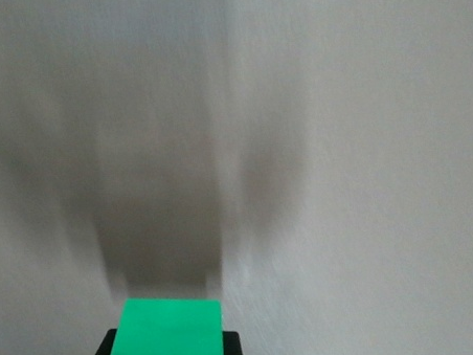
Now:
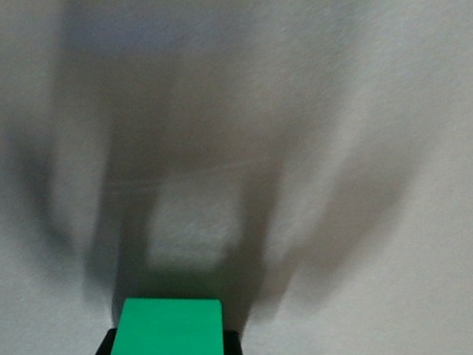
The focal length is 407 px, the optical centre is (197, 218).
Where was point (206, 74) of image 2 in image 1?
[97, 280]
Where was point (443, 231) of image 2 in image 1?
[288, 323]
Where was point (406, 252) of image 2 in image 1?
[273, 343]
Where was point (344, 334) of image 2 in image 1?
out of view
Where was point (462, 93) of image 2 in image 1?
[252, 245]
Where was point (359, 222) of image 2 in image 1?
hidden
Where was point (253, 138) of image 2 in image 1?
hidden
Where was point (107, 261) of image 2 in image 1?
out of view
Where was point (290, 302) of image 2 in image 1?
out of view
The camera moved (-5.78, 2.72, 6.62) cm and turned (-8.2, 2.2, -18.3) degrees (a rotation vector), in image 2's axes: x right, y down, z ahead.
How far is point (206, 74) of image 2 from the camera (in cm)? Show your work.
In image 1: (97, 280)
Lens distortion: small
With the camera's turn undone = (97, 280) rotated by (8.2, -2.2, 18.3) degrees = (76, 186)
Parallax in x = 76 − 206 = -130 px
Pixels from centre = 76 − 197 = -121 px
Depth = (focal length × move right − pixels from centre × move ahead) ÷ parallax = (407 × (-5.78) − (-121) × 6.62) ÷ (-130) = (-2352.46 − (-801.02)) ÷ (-130) = -1551.44 ÷ (-130) = 11.9 cm
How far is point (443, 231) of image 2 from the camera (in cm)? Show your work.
In image 1: (288, 323)
Lens distortion: small
With the camera's turn undone = (288, 323) rotated by (8.2, -2.2, 18.3) degrees = (242, 283)
Parallax in x = 242 − 443 = -201 px
Pixels from centre = 242 − 197 = 45 px
Depth = (focal length × move right − pixels from centre × move ahead) ÷ parallax = (407 × (-5.78) − 45 × 6.62) ÷ (-201) = (-2352.46 − 297.9) ÷ (-201) = -2650.36 ÷ (-201) = 13.2 cm
